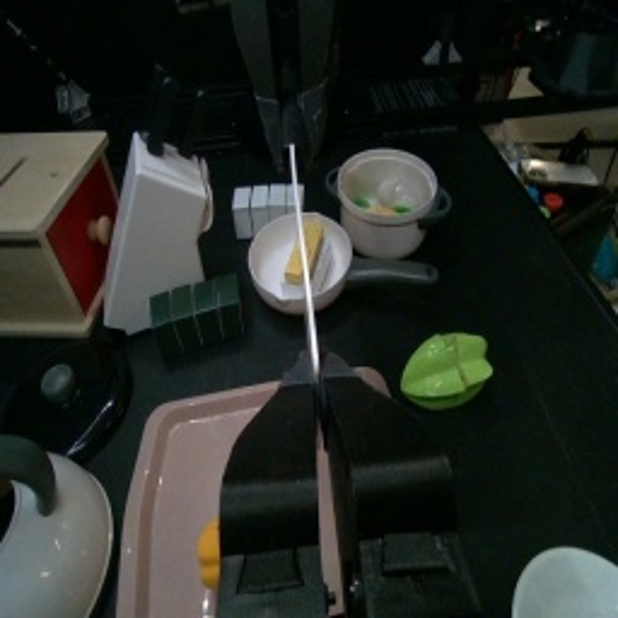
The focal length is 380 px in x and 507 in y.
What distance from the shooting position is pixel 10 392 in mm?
370

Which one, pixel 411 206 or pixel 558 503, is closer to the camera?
pixel 558 503

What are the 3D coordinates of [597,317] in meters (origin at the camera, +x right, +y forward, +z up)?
(0.299, 0.390, -0.005)

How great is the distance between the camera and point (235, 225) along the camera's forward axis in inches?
18.98

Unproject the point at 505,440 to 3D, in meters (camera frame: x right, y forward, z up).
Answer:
(0.166, 0.319, -0.083)

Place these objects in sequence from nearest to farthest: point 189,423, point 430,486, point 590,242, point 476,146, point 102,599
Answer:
point 430,486 → point 102,599 → point 189,423 → point 476,146 → point 590,242

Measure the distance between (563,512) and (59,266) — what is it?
0.47 metres

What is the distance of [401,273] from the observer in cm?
39.3

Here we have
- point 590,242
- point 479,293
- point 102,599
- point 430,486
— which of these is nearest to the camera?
point 430,486

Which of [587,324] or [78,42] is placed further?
[78,42]

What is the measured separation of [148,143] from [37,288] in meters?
0.16

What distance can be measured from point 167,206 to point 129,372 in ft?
0.42

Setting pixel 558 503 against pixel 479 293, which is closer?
pixel 558 503

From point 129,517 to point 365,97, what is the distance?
0.62 m

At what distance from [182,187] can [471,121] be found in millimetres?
519

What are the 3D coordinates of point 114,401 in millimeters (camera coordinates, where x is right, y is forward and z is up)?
(-177, 340, -62)

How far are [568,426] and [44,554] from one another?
40.0cm

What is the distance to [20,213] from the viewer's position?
354 millimetres

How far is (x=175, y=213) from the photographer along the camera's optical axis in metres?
0.36

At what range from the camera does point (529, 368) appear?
359mm

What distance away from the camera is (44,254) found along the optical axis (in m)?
0.36

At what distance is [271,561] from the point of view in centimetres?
7.3

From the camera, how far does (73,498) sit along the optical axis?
0.26 meters
